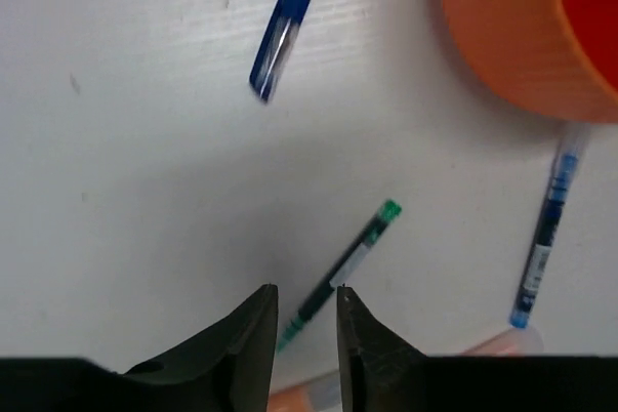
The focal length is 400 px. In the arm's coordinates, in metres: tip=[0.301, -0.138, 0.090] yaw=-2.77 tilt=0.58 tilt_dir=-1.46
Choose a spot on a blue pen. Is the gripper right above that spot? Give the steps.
Blue pen: at (281, 33)
Where the gripper would land: (288, 235)
Gap right in the image ≈ -0.001 m
Gap up in the image ≈ 0.099 m
Image right, in the arm's axes = (cos(yaw), sin(yaw)) = (cos(-2.77), sin(-2.77)) = (-0.932, -0.363)
Image up, in the arm's axes = (-sin(yaw), cos(yaw)) = (0.363, -0.932)
Move = gap right × image right + gap up × image up = -0.001 × (-0.932, -0.363) + 0.099 × (0.363, -0.932) = (0.037, -0.092) m
New position = tip + move = (0.301, -0.138) + (0.037, -0.092) = (0.338, -0.230) m
Distance to move = √(0.037² + (-0.092)²) = 0.099 m
Lined up (within 0.02 m)? 0.099 ≥ 0.02, so no
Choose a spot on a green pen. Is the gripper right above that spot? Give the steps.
Green pen: at (367, 238)
Where the gripper would land: (288, 235)
Gap right in the image ≈ 0.043 m
Gap up in the image ≈ -0.001 m
Image right, in the arm's axes = (cos(yaw), sin(yaw)) = (cos(-2.77), sin(-2.77)) = (-0.932, -0.363)
Image up, in the arm's axes = (-sin(yaw), cos(yaw)) = (0.363, -0.932)
Move = gap right × image right + gap up × image up = 0.043 × (-0.932, -0.363) + (-0.001) × (0.363, -0.932) = (-0.040, -0.015) m
New position = tip + move = (0.301, -0.138) + (-0.040, -0.015) = (0.261, -0.153) m
Distance to move = √((-0.040)² + (-0.015)²) = 0.043 m
Lined up (within 0.02 m)? 0.043 ≥ 0.02, so no
